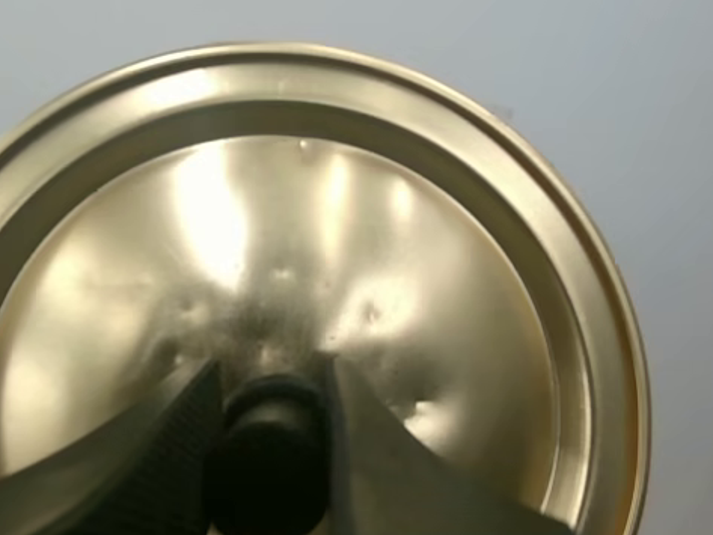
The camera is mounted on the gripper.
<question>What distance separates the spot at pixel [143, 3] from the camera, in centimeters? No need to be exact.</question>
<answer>28 centimeters</answer>
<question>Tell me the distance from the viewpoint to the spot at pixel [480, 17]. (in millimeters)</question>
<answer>287 millimeters</answer>
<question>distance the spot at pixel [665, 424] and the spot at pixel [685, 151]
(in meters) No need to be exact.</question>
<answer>0.20 meters</answer>
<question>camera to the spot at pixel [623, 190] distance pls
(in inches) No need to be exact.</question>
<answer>13 inches</answer>
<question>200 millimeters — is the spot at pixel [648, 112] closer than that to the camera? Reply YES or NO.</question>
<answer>NO</answer>
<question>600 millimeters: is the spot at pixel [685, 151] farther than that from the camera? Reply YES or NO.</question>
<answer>NO</answer>
